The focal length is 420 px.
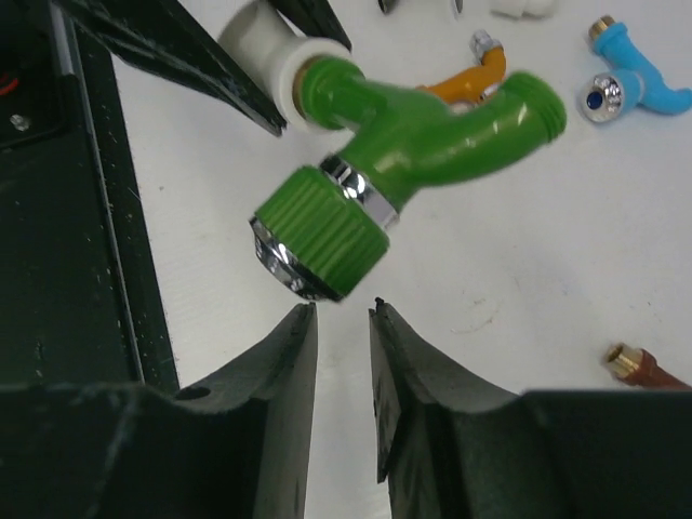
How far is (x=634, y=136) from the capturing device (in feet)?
1.19

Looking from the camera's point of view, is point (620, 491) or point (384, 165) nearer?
point (620, 491)

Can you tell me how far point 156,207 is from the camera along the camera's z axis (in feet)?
1.16

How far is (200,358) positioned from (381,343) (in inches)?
9.51

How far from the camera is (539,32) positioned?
1.298ft

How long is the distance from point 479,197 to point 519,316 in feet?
0.33

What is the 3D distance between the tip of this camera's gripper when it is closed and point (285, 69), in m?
0.10

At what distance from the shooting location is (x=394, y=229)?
342 millimetres

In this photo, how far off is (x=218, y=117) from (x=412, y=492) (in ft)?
1.22

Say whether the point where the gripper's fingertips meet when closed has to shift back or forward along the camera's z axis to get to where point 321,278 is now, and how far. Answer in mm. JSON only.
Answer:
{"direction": "back", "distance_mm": 36}

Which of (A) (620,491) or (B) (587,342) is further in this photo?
(B) (587,342)

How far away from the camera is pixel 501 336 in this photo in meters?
0.32

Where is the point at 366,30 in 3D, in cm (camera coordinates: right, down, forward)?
(1.8, -22.4, 40.1)

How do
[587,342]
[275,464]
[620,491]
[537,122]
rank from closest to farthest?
[620,491] < [275,464] < [537,122] < [587,342]

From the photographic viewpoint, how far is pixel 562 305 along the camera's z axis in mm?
321

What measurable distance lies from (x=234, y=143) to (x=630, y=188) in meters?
0.34

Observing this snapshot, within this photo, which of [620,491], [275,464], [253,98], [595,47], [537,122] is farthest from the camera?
[595,47]

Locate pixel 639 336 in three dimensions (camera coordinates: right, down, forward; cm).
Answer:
(21.9, 5.4, 31.3)

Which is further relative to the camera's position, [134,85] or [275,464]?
[134,85]

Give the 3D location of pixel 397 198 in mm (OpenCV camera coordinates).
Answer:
(14, -19, 120)

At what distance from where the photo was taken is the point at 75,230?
1.122ft

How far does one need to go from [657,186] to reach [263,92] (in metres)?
0.34

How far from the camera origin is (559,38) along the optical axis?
39.3 cm

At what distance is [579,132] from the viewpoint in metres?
0.36

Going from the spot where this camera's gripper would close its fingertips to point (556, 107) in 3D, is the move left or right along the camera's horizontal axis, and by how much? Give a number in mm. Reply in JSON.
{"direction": "right", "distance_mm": 52}

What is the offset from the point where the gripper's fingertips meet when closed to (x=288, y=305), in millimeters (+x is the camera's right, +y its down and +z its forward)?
(-44, 14, 177)

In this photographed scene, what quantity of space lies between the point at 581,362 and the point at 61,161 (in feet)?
1.48
